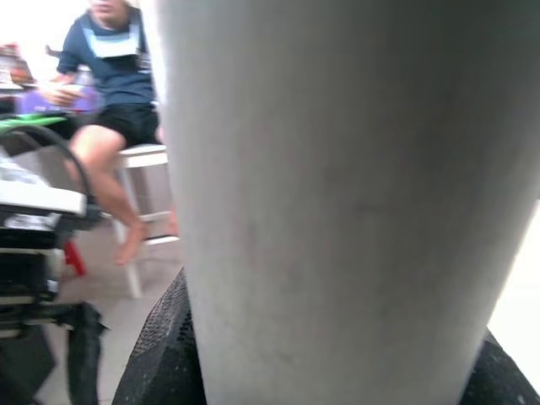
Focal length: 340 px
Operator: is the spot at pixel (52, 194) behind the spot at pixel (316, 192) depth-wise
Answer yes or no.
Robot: yes
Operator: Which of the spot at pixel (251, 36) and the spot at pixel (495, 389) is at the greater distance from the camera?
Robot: the spot at pixel (495, 389)
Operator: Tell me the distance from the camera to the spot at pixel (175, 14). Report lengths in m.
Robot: approx. 0.044 m
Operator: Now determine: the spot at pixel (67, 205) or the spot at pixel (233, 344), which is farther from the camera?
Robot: the spot at pixel (67, 205)
